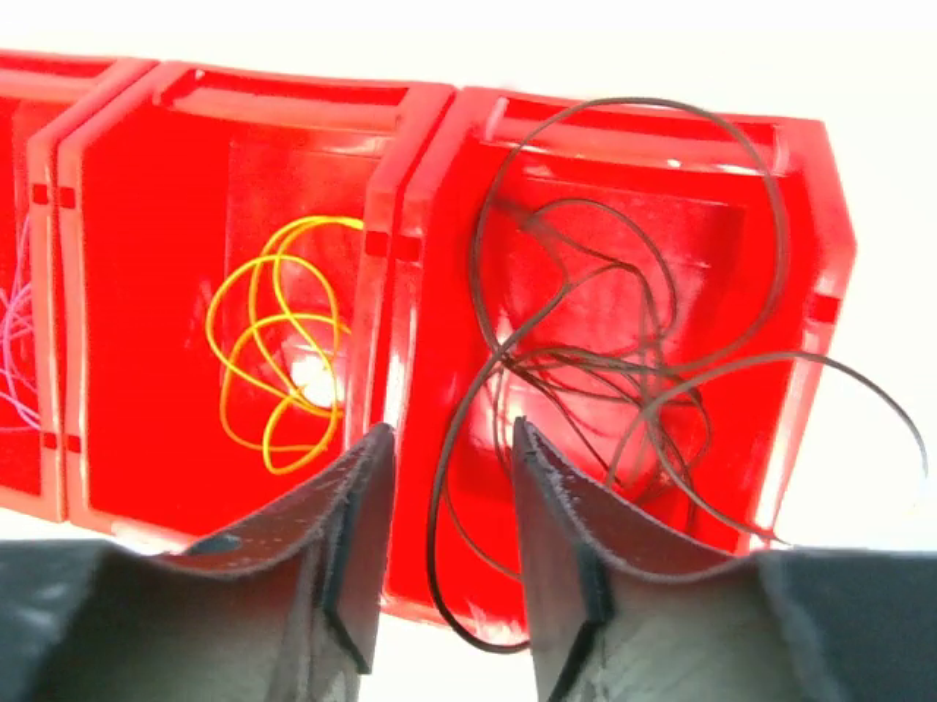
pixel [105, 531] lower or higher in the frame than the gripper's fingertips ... lower
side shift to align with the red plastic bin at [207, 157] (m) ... 0.106 to the left
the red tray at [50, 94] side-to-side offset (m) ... 0.158 to the left
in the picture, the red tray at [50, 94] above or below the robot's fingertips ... above
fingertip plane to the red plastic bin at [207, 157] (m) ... 0.138
